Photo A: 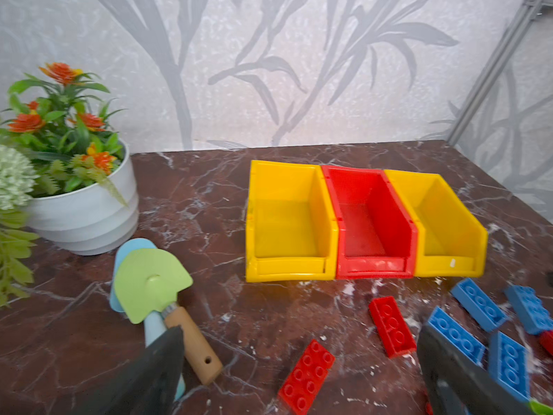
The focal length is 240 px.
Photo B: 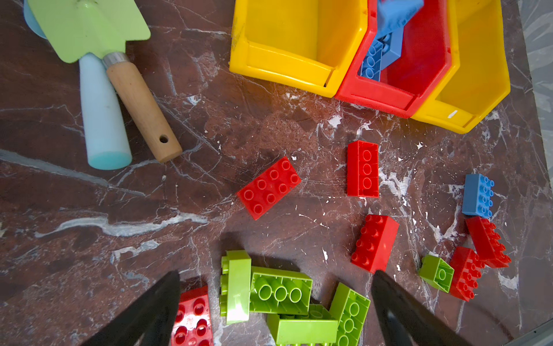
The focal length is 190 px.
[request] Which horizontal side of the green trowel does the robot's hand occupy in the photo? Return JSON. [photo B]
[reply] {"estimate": "right"}
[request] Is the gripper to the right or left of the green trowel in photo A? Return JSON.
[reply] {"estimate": "right"}
